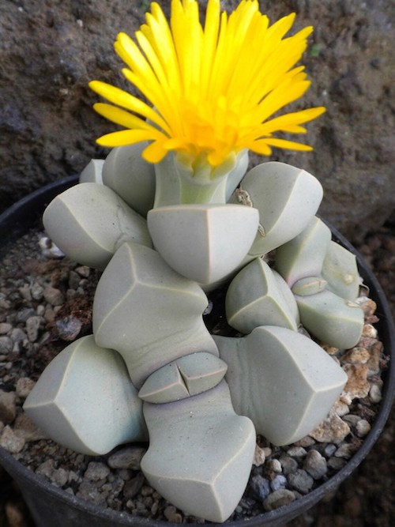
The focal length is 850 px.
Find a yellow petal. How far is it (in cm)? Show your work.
Pixel: (127, 137)
Edges: (96, 141), (159, 133)
Span in pixels = √((159 − 96)² + (141 − 133)²) = 64 px
Physical span ≈ 1.2 cm
Depth = focal length × physical span / span in pixels = 850 × 1.2 / 64 = 15.9 cm
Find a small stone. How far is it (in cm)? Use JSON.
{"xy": [331, 430], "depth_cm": 19.9}
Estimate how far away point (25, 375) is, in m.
0.204
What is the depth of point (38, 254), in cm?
23.5
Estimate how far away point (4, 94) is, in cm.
23.8
